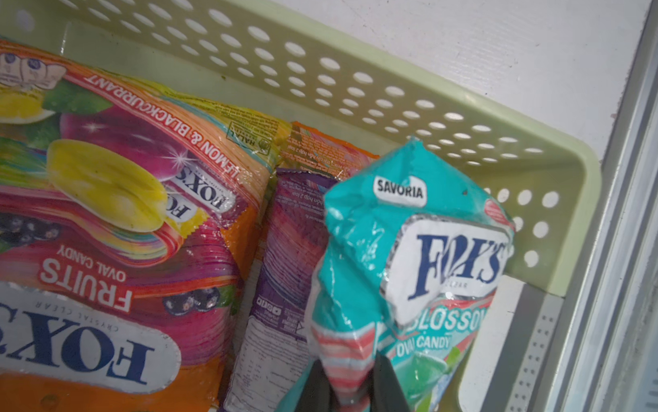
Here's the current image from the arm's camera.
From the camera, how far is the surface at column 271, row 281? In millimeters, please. 139 mm.
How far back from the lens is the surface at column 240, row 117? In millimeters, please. 144 mm.
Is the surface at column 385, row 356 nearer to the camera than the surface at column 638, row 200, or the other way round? The surface at column 385, row 356.
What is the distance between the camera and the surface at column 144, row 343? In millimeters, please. 132 mm.
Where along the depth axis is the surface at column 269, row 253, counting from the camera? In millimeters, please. 141 mm.
